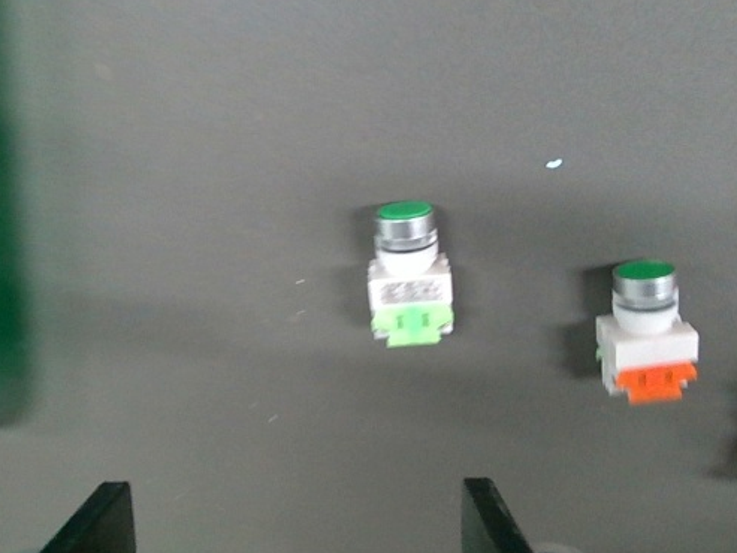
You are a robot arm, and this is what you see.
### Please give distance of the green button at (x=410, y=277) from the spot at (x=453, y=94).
82 millimetres

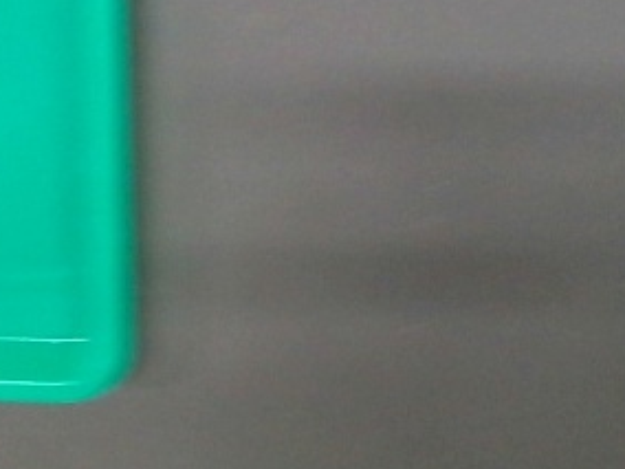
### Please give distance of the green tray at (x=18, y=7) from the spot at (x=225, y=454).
289 millimetres

